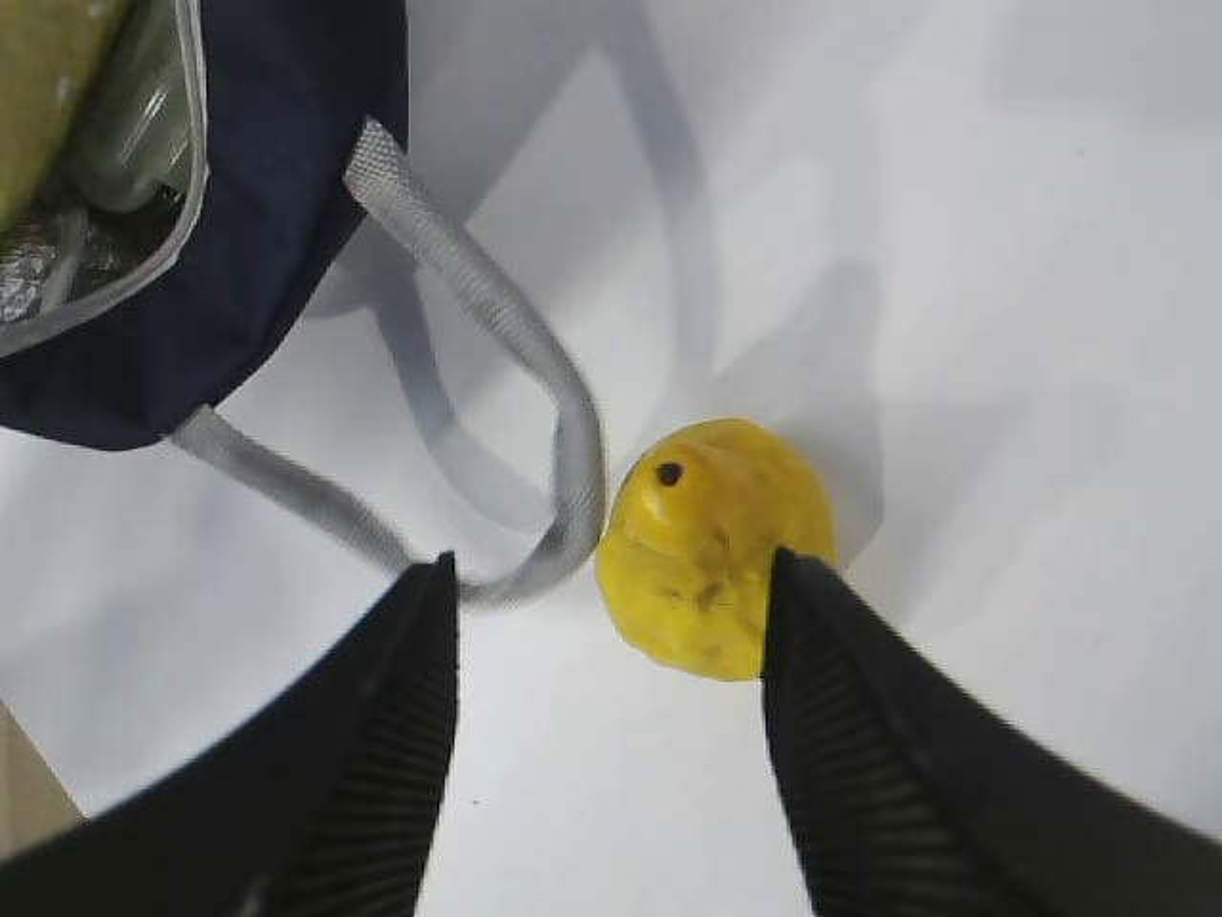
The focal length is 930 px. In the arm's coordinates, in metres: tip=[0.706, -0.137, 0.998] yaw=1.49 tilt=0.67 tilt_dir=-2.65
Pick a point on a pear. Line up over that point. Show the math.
Pear: pixel (716, 545)
Spot straight below the gripper: (834, 570)
Gap right in the picture ≈ -0.020 m
Gap up in the picture ≈ 0.009 m
Picture right, in the arm's axes = (cos(yaw), sin(yaw)) = (cos(1.49), sin(1.49)) = (0.081, 0.997)
Picture up, in the arm's axes = (-sin(yaw), cos(yaw)) = (-0.997, 0.081)
Move = gap right × picture right + gap up × picture up = -0.020 × (0.081, 0.997) + 0.009 × (-0.997, 0.081) = (-0.011, -0.019) m
Goal = tip + move = (0.706, -0.137) + (-0.011, -0.019) = (0.695, -0.156) m
Distance to move = √((-0.011)² + (-0.019)²) = 0.022 m
Lined up already (within 0.02 m)? 0.022 ≥ 0.02, so no
